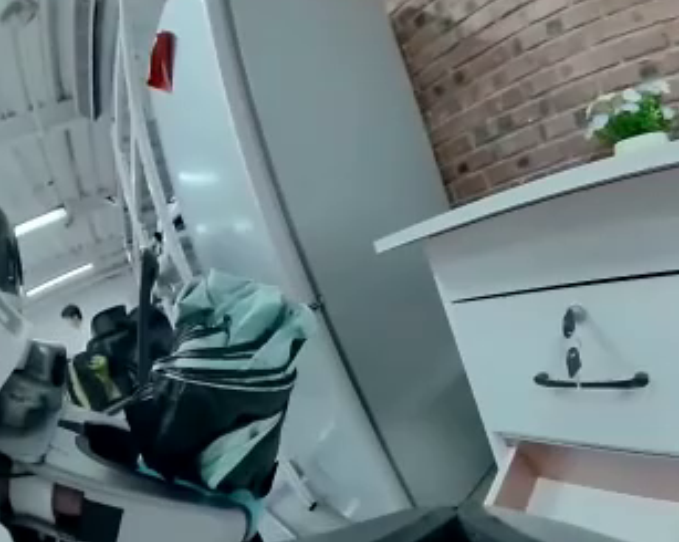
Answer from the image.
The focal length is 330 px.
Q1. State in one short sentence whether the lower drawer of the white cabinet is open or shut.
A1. The lower drawer is open.

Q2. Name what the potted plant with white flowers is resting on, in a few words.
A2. On the white cabinet's top

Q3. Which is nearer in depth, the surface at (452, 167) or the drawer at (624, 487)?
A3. the drawer at (624, 487)

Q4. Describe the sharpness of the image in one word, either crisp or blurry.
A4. Blurry

